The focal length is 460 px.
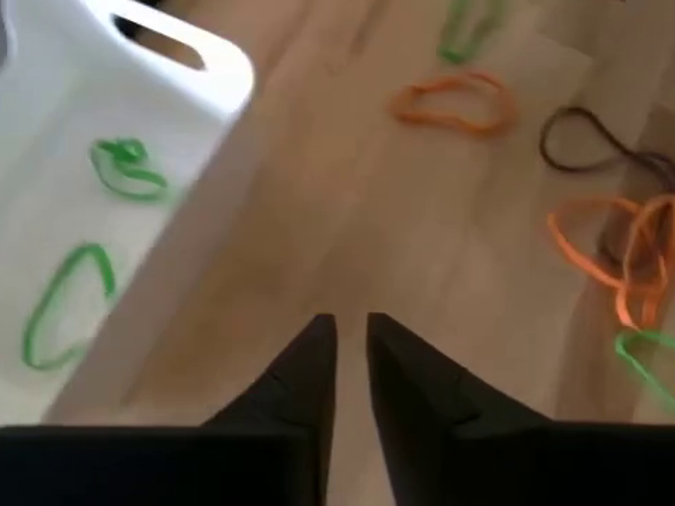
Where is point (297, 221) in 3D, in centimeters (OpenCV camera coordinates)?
(-2.3, -1.8, 26.3)

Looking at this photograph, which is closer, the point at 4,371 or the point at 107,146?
the point at 4,371

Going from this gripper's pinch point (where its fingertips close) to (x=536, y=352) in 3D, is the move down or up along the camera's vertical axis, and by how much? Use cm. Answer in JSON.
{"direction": "down", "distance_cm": 3.2}

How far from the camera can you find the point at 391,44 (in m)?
0.300

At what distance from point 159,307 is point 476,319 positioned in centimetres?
16.3

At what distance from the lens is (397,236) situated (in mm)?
261

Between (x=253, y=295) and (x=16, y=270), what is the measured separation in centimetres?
13.7

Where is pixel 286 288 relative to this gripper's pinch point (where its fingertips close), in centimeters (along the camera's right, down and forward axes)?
(-3.3, 0.0, 14.1)

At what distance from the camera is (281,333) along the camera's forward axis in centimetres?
24.4

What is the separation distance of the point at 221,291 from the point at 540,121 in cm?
21.7

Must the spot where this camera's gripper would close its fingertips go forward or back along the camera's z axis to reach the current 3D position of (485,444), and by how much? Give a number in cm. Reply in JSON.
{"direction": "back", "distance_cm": 5.9}

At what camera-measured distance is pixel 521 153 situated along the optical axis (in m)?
0.277

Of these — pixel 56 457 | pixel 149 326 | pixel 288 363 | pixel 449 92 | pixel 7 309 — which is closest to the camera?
pixel 56 457

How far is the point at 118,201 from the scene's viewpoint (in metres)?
0.260

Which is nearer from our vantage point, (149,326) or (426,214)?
(149,326)

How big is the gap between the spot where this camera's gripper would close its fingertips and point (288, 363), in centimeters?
3.5

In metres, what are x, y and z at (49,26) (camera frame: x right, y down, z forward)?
(-0.150, -0.119, 0.229)

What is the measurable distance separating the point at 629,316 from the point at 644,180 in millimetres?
85

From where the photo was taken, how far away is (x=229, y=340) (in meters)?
0.242

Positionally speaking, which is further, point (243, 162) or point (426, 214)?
point (426, 214)

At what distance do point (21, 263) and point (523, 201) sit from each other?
11.42 inches

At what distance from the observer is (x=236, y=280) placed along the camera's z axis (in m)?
0.252

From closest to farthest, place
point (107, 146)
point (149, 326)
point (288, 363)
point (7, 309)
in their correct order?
point (288, 363), point (149, 326), point (7, 309), point (107, 146)

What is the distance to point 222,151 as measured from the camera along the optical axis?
193 millimetres

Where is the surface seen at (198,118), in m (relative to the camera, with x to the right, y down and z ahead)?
(-0.084, -0.081, 0.272)

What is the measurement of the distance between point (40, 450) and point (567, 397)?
254mm

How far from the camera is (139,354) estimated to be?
0.223m
